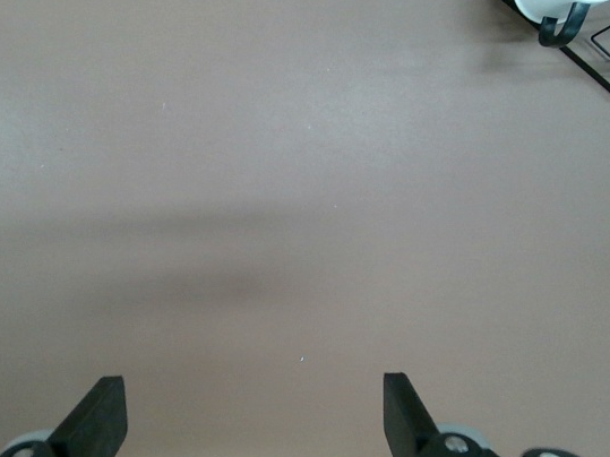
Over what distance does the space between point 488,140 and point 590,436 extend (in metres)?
0.462

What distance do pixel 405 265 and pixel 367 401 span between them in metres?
0.209

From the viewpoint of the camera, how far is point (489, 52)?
0.562m

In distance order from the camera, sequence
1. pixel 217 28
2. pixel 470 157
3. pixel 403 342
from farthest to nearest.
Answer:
pixel 403 342, pixel 470 157, pixel 217 28

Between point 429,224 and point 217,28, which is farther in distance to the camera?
point 429,224

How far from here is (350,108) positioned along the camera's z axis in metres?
0.569

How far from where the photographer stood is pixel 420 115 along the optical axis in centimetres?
57.4

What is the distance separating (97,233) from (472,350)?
549mm

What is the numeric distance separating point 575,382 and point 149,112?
2.315 ft

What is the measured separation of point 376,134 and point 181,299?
1.143ft

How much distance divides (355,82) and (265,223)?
0.219 metres

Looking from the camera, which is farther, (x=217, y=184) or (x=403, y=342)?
(x=403, y=342)

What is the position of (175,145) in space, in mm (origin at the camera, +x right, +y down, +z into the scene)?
(-171, -110, 571)

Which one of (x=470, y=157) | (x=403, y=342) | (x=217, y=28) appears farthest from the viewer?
(x=403, y=342)

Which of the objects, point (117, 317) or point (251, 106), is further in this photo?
point (117, 317)

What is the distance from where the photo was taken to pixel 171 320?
613 millimetres

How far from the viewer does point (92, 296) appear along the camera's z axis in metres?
0.603

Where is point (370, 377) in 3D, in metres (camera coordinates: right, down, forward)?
(0.094, 0.214, 0.636)

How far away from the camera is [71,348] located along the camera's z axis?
2.020 feet

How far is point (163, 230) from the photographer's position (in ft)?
1.936

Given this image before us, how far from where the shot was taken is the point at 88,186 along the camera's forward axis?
22.70 inches

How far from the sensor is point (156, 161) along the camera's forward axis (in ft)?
1.883

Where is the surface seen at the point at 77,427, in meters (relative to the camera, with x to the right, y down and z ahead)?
(-0.061, 0.053, 0.114)
